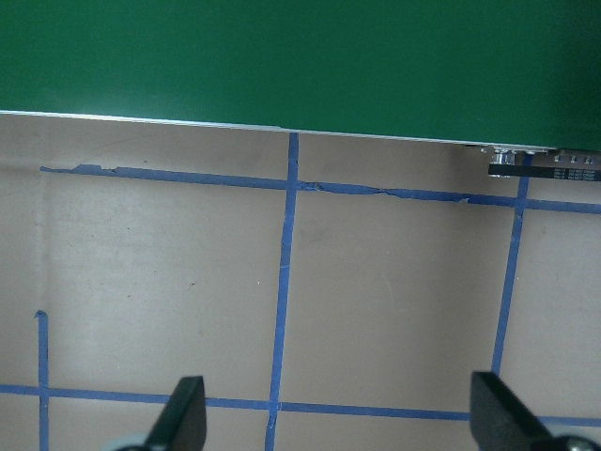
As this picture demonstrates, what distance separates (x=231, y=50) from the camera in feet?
1.162

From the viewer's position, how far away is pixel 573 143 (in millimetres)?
370

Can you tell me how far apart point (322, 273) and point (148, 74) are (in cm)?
24.9

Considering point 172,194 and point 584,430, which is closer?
point 172,194

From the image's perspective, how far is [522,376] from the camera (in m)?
0.482

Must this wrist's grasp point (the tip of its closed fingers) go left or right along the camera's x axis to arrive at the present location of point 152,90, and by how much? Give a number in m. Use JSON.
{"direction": "left", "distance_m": 0.134}

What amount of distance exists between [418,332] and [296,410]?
6.27 inches

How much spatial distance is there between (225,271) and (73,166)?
0.600ft

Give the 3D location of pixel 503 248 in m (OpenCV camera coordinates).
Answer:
(0.213, 0.022, 0.459)

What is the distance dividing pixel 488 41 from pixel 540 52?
0.045m

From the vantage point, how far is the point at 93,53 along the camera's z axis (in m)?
0.351

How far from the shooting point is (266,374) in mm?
473

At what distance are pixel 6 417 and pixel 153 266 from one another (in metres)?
0.238

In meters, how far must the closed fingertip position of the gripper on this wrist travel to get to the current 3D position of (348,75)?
0.271

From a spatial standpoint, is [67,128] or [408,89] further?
[67,128]

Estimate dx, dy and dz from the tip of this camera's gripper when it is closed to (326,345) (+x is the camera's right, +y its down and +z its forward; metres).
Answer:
(0.014, 0.070, 0.309)

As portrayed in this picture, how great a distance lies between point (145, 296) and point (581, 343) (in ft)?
1.563

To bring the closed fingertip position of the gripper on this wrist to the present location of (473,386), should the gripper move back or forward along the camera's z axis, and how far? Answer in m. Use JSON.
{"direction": "back", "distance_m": 0.018}

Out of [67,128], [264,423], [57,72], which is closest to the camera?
[57,72]

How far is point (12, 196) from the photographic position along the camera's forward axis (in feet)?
1.425

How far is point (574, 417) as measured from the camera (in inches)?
19.38

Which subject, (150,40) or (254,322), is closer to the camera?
(150,40)

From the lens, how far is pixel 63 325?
455mm

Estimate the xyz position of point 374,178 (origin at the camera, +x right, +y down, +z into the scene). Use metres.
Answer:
(0.074, -0.049, 0.443)

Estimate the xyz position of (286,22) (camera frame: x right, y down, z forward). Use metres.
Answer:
(-0.012, -0.166, 0.354)

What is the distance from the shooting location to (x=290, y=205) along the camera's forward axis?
0.445 metres

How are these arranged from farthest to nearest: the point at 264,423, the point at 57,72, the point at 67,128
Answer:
the point at 264,423, the point at 67,128, the point at 57,72
